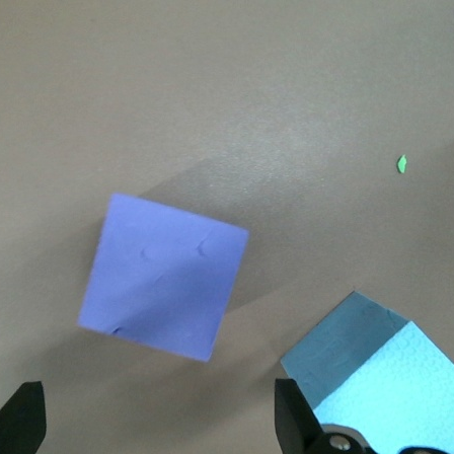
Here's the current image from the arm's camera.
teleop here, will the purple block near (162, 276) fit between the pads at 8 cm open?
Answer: yes
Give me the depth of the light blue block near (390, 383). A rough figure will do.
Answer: 16 cm
